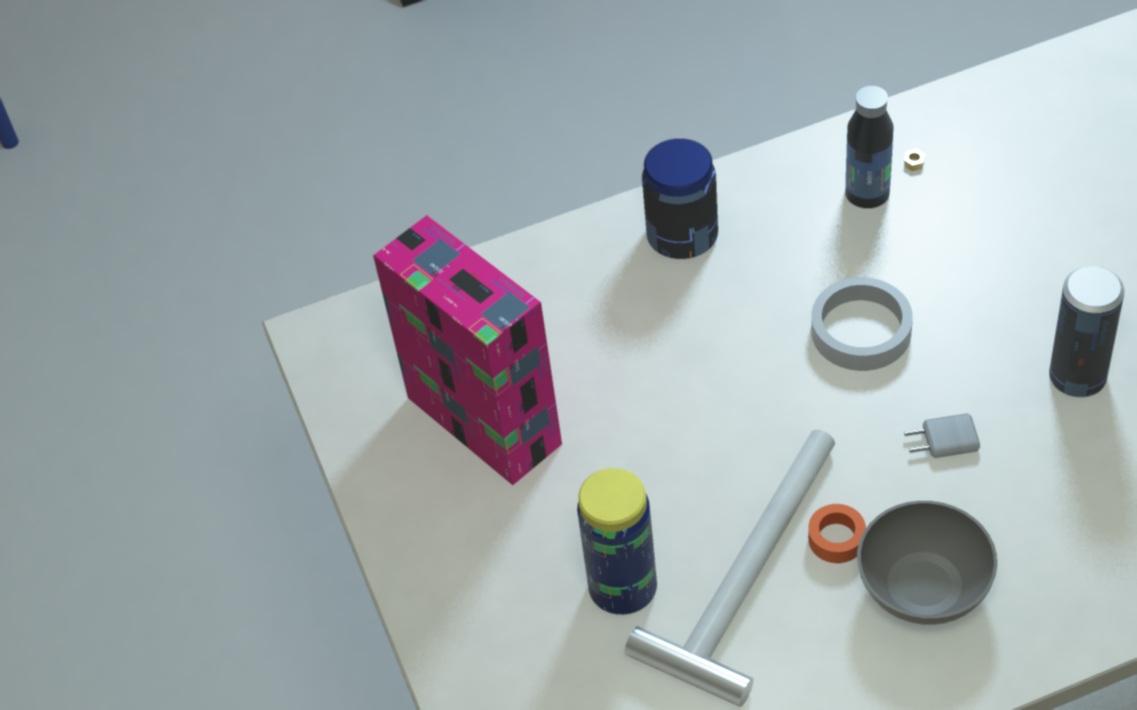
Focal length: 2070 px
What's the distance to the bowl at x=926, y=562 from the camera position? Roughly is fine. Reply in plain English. 182 centimeters, roughly.
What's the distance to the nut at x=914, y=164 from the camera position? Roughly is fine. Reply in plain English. 210 centimeters, roughly.
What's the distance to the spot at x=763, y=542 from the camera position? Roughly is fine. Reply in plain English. 182 centimeters, roughly.
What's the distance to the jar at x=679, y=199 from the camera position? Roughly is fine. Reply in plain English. 198 centimeters, roughly.
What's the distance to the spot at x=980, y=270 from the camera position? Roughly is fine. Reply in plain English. 202 centimeters, roughly.
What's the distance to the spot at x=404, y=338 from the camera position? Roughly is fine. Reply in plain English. 188 centimeters, roughly.
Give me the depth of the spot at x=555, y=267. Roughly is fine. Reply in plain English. The camera is 206 centimeters from the spot at x=555, y=267.
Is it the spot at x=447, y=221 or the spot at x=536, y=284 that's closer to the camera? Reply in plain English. The spot at x=536, y=284 sits closer.
